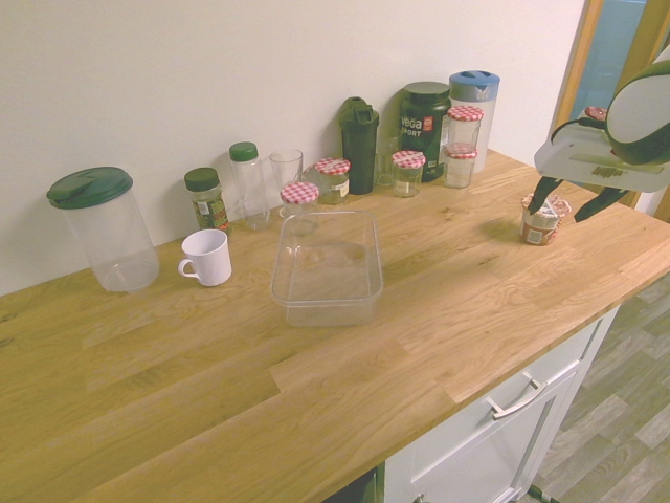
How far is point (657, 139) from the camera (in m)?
0.40
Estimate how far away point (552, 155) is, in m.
0.58
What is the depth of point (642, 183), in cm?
61.0
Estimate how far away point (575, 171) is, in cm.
60.1
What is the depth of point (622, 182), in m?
0.61
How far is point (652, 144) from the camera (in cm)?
40.1
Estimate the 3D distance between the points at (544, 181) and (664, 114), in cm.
26.5
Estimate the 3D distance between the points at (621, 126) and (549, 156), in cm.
15.8
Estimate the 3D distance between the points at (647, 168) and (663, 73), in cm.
9.0
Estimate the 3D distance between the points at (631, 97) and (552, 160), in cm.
17.3
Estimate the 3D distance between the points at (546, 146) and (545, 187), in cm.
8.1
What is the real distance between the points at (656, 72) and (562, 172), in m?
0.21
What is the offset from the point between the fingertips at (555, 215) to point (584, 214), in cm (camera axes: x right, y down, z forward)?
4.1, 0.0, -1.6
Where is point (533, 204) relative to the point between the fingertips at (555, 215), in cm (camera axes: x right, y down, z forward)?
-4.8, -1.6, -1.9
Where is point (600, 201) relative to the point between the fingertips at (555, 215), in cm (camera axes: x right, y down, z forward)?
4.6, -1.8, -4.9
